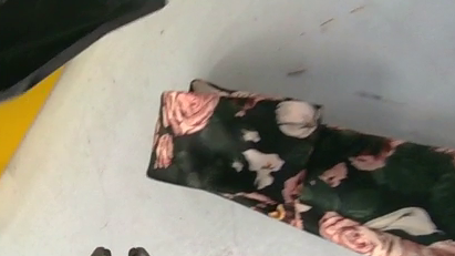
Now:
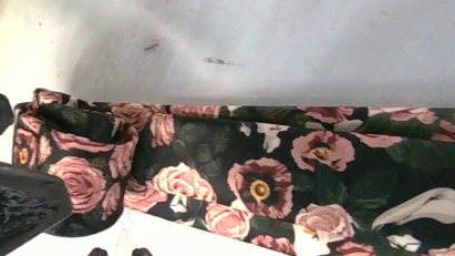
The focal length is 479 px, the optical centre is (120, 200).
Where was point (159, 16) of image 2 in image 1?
[313, 43]
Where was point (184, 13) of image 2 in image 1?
[343, 45]
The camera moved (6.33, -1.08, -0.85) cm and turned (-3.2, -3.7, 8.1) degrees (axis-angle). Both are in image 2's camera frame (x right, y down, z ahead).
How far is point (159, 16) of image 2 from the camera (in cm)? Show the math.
In image 1: (313, 43)
Lens distortion: small
Corrected for the turn = (313, 43) rotated by (3.2, 3.7, -8.1) degrees = (327, -21)
Parallax in x = 327 - 159 = 168 px
Pixels from centre = 327 - 120 = 207 px
Depth = (focal length * move right - pixels from centre * move ahead) / parallax = (479 * 6.33 - 207 * (-0.85)) / 168 = (3032.07 - (-175.95)) / 168 = 3208.02 / 168 = 19.1 cm
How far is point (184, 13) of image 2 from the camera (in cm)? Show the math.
In image 1: (343, 45)
Lens distortion: small
Corrected for the turn = (343, 45) rotated by (3.2, 3.7, -8.1) degrees = (360, -25)
Parallax in x = 360 - 184 = 176 px
Pixels from centre = 360 - 120 = 240 px
Depth = (focal length * move right - pixels from centre * move ahead) / parallax = (479 * 6.33 - 240 * (-0.85)) / 176 = (3032.07 - (-204)) / 176 = 3236.07 / 176 = 18.4 cm
